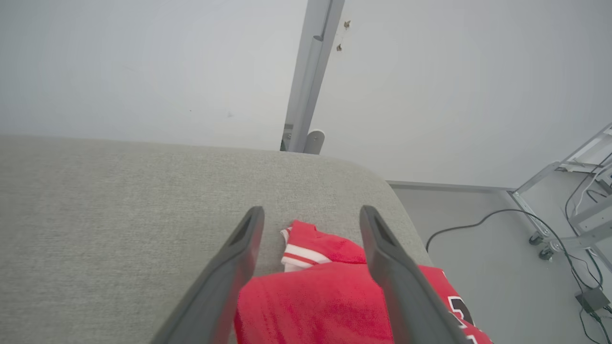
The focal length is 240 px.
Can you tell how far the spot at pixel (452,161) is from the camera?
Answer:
769 millimeters
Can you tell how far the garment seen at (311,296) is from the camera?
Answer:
172 millimeters
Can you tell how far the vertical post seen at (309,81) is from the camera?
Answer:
476 millimeters
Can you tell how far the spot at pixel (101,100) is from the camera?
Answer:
375 millimeters
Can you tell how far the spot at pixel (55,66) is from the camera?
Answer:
323 millimeters
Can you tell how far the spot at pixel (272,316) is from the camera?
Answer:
154 millimeters
